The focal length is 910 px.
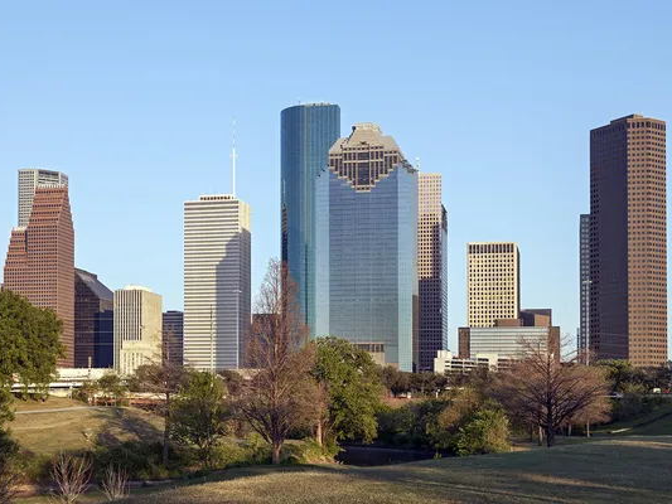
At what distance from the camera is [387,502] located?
98.8 feet

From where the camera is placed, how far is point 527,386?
213 ft

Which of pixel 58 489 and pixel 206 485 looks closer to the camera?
pixel 206 485

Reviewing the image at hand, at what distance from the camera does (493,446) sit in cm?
7215

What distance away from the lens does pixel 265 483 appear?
119 feet

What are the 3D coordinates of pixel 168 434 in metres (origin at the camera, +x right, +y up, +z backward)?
(-12.89, -14.01, -70.16)

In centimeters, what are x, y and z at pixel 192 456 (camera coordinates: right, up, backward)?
(-1144, -1632, -7268)

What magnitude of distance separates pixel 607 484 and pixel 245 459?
145 ft

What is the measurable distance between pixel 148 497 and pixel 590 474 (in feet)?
59.9

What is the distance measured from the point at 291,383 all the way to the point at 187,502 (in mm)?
26471

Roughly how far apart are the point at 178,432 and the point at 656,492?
39893 mm

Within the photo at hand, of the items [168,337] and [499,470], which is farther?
[168,337]

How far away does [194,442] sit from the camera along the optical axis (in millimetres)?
66694

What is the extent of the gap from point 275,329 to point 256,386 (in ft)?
12.9

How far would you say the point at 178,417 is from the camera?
65370 mm

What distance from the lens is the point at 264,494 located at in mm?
32814

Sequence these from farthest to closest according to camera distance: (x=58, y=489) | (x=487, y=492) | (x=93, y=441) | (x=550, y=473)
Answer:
(x=93, y=441) → (x=58, y=489) → (x=550, y=473) → (x=487, y=492)

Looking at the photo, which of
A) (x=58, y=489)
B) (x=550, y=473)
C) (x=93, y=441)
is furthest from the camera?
(x=93, y=441)

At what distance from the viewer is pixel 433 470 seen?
42.0m

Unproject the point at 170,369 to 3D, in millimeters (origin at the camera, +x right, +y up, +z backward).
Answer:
(-12481, -8918, -68982)

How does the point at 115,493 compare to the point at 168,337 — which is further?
the point at 168,337

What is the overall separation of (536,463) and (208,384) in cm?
3215

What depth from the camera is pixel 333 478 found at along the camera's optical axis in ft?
127
